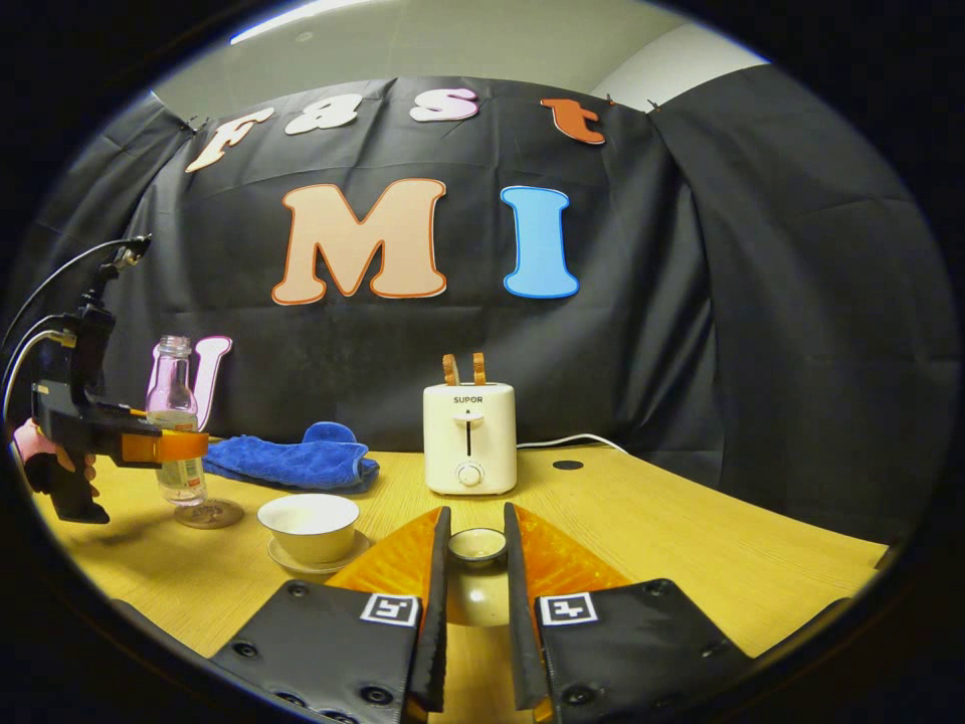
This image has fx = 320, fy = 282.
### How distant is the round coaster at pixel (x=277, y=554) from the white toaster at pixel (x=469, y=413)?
29.6cm.

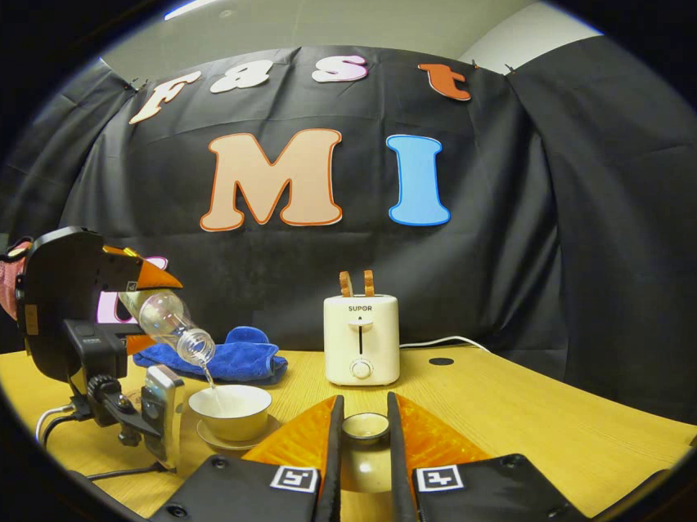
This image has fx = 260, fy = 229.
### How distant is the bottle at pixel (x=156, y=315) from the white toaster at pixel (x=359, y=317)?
29.3cm.

